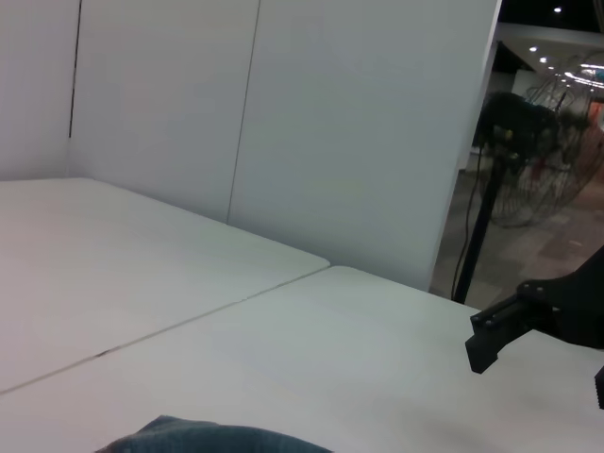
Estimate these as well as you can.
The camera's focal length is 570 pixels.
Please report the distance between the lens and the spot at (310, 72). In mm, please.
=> The spot at (310, 72) sits about 965 mm away.
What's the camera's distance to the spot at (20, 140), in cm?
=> Approximately 108.9 cm.
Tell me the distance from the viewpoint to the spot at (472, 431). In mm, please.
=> Its depth is about 501 mm.
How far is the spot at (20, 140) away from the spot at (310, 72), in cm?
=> My estimate is 56.4 cm.
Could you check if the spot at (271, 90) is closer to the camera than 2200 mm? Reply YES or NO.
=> YES
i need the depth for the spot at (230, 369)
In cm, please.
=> Estimated at 53.2 cm.
